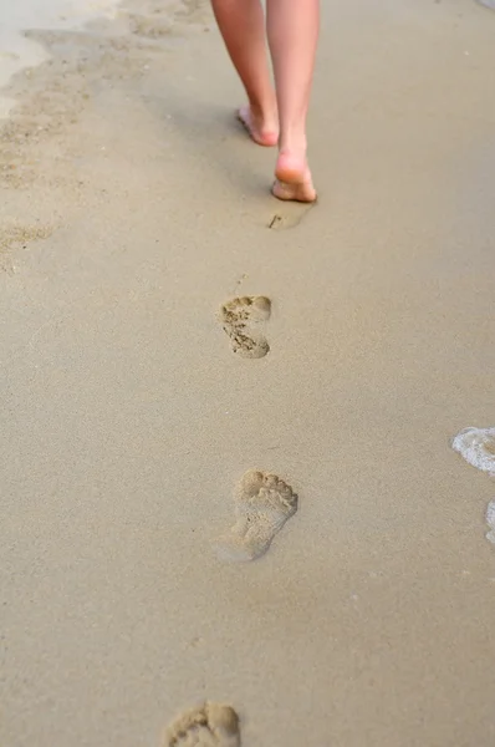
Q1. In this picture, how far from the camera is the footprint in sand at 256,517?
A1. 2.75 metres

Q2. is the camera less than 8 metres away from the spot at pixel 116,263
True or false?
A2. True

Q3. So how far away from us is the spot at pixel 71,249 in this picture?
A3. 3.50 metres

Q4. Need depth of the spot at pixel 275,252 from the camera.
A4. 3.54 metres

